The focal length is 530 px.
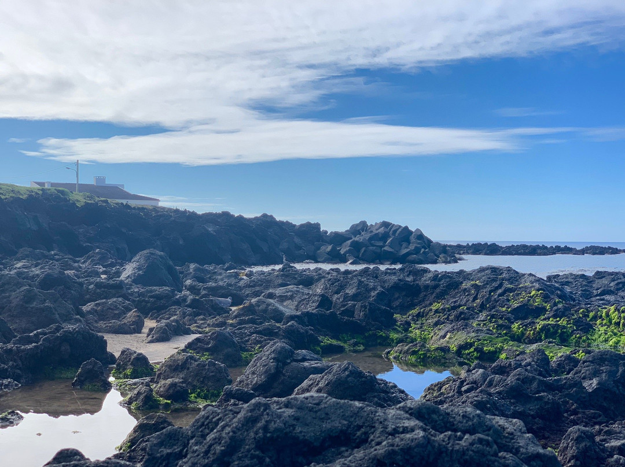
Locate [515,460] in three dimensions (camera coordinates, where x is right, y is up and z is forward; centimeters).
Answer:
(245, -274, 641)

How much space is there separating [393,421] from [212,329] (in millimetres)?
15521

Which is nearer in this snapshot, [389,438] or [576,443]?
[389,438]

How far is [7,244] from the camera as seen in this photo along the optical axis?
42.2 m

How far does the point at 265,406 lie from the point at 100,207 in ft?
188

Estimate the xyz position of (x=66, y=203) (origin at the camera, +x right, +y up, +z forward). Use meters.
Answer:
(-26.59, 3.28, 57.47)

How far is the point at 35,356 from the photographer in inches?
547

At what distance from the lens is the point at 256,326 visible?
64.6 ft

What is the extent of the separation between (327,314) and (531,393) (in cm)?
1129

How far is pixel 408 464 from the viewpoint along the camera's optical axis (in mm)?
5977

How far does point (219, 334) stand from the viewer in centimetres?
1673

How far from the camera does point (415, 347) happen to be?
60.2 ft

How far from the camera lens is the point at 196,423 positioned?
23.1 ft

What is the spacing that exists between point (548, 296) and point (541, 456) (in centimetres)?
1744

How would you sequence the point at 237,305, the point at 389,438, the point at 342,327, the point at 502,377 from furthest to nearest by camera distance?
the point at 237,305
the point at 342,327
the point at 502,377
the point at 389,438

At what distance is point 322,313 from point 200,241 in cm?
3969

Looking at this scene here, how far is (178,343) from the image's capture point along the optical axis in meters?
19.0

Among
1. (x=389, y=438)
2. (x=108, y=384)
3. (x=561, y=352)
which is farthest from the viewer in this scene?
(x=561, y=352)

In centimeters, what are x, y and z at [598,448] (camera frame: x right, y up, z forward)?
(454, -343, 847)

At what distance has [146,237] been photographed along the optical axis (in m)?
57.0

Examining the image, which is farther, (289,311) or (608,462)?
(289,311)

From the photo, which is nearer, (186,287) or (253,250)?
(186,287)

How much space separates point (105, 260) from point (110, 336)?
26152 mm
